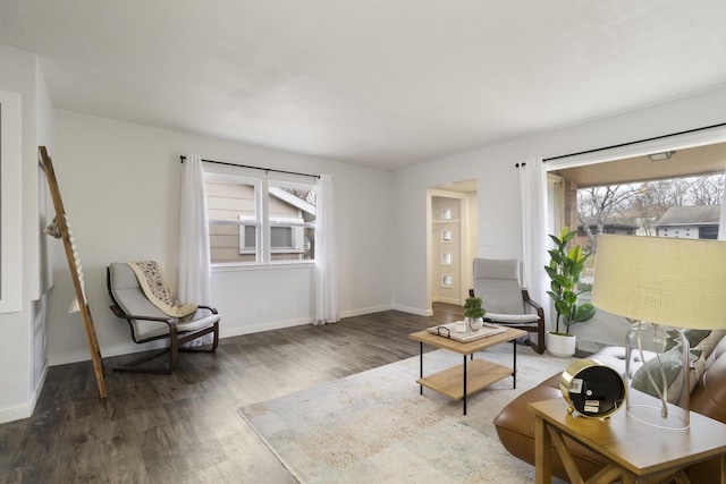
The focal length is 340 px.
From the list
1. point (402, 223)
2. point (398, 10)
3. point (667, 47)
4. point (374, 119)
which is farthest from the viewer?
point (402, 223)

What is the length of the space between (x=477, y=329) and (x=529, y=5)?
2193mm

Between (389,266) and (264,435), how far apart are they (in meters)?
4.40

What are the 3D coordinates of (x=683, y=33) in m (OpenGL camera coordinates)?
(2.04, 1.33, -2.19)

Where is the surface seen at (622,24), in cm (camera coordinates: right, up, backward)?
(158, 133, -210)

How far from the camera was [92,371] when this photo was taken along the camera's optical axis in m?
3.28

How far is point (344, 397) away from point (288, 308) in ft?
8.36

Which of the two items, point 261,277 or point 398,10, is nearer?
point 398,10

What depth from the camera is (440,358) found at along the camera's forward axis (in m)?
3.56

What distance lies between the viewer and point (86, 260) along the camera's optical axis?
359 centimetres

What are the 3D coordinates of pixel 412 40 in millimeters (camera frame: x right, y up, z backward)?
(327, 1337, -2275)

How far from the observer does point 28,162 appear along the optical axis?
8.00ft

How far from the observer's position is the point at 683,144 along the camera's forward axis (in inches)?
126

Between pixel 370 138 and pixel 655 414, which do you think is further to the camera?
pixel 370 138

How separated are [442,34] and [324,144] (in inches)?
103

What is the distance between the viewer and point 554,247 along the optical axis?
422cm

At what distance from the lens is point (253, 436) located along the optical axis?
217cm

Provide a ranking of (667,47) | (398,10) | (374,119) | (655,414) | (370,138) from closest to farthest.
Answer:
(655,414)
(398,10)
(667,47)
(374,119)
(370,138)

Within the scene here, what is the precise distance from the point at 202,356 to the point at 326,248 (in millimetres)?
2193

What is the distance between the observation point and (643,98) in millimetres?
3184

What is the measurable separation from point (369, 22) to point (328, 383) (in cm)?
274

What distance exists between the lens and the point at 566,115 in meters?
3.63

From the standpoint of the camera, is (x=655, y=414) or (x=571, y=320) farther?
(x=571, y=320)
